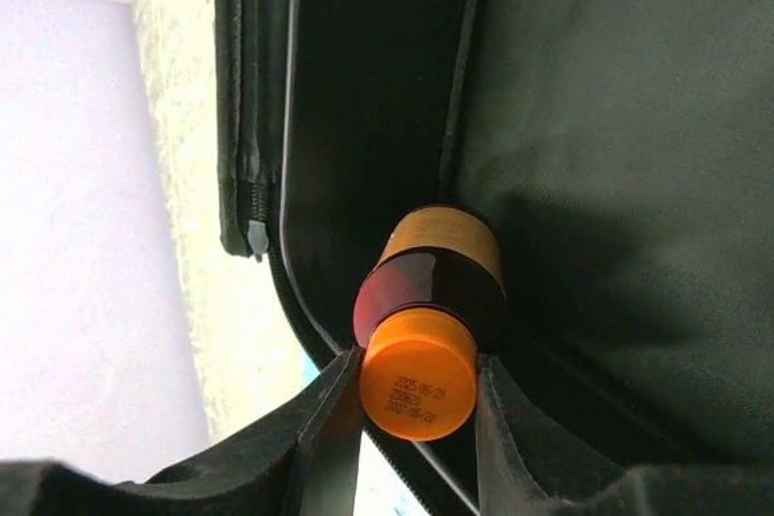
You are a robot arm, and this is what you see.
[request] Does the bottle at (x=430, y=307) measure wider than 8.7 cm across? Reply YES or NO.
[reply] NO
